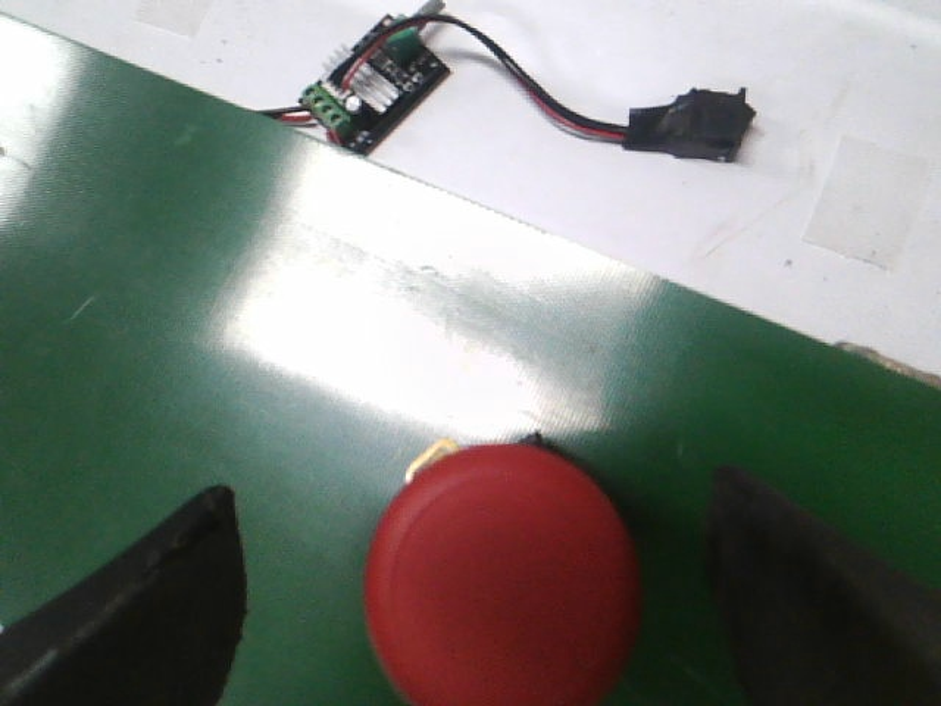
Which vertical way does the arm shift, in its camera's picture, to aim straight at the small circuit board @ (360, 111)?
up
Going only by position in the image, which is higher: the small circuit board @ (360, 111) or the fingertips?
the small circuit board @ (360, 111)
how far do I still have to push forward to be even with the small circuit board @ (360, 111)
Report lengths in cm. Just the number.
17.9
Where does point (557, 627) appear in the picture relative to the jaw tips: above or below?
below
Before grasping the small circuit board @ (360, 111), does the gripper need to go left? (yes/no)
yes
